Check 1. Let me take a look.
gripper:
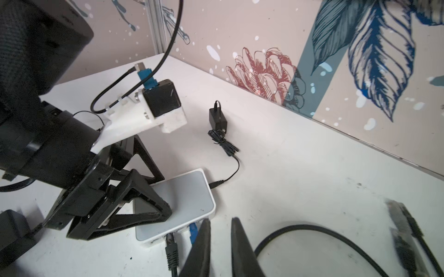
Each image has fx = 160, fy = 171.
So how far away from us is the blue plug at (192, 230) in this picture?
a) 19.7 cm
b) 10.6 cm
a
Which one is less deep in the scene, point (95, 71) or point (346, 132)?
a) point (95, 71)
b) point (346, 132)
b
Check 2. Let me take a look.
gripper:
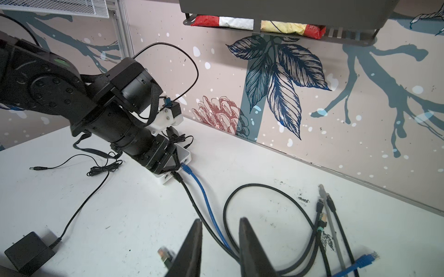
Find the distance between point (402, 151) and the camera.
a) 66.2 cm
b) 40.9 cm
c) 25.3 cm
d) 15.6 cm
b
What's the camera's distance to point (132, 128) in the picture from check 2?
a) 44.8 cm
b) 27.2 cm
b
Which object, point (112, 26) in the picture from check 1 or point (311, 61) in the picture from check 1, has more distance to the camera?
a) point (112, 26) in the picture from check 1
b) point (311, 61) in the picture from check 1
a
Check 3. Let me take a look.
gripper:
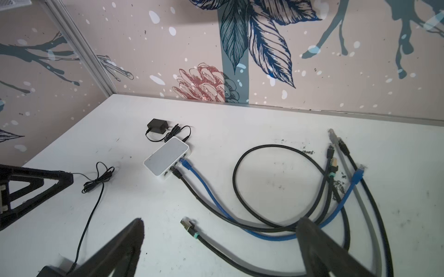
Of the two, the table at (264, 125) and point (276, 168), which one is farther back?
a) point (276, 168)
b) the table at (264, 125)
b
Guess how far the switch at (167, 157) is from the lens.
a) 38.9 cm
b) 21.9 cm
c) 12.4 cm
a
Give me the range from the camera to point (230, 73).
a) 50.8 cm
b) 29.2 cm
a
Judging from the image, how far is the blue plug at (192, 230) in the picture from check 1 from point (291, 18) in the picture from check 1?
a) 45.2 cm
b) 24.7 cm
a
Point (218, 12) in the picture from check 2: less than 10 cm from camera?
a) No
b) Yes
a
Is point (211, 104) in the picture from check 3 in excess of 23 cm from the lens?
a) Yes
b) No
a
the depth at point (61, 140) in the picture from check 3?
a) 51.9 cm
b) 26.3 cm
a
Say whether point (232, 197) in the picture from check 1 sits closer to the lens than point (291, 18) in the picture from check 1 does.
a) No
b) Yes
b
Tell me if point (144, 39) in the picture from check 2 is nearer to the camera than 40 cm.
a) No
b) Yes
a
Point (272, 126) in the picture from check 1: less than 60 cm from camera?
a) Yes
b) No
a
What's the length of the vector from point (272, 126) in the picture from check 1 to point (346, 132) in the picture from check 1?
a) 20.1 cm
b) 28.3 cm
a
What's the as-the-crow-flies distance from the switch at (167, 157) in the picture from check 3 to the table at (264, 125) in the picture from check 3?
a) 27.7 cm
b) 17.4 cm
a
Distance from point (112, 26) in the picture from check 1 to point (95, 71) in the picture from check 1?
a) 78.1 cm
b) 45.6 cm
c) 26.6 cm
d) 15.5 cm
d
